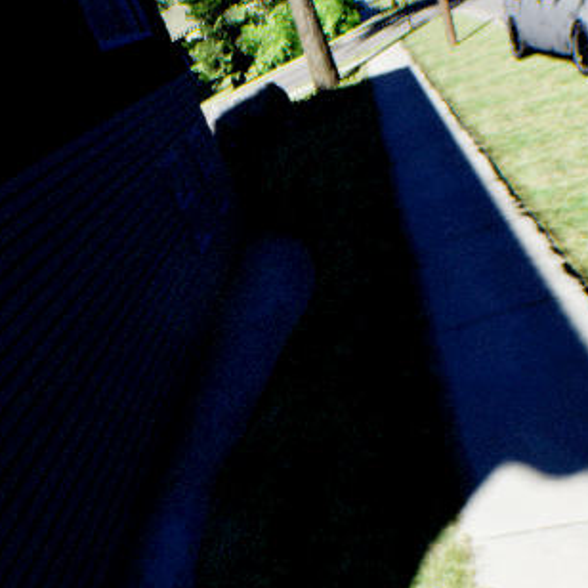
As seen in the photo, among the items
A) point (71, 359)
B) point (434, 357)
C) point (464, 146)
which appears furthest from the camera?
point (464, 146)

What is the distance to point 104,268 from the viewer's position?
7.19 m

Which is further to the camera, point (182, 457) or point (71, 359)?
point (182, 457)

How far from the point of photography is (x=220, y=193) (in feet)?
43.2

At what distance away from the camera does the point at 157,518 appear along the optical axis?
600 cm

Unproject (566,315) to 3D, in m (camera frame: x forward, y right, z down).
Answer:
(4.72, 1.88, 0.21)

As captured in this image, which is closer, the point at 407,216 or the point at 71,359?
the point at 71,359

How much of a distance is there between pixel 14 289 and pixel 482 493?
4.28 meters

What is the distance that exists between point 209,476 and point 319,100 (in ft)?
52.2

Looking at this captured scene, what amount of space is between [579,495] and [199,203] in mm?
9262

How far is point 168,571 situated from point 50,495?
4.34 ft

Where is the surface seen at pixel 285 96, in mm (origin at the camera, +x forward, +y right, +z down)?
(21250, -493, -6082)

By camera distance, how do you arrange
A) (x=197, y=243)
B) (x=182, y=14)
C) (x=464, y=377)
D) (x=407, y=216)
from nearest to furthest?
(x=464, y=377) < (x=407, y=216) < (x=197, y=243) < (x=182, y=14)

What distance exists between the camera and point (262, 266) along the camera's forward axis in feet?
39.2

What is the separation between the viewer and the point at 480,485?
3.48 m

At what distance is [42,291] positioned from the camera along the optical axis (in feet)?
19.1

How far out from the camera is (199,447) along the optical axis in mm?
6957

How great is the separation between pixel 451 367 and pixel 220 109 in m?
17.4

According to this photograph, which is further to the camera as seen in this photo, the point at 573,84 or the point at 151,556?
the point at 573,84

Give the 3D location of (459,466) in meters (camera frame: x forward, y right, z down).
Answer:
(3.67, 0.96, 1.04)

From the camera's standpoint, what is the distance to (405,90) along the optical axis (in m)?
15.0

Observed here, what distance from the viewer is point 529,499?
328 centimetres

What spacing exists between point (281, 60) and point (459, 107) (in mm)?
28327
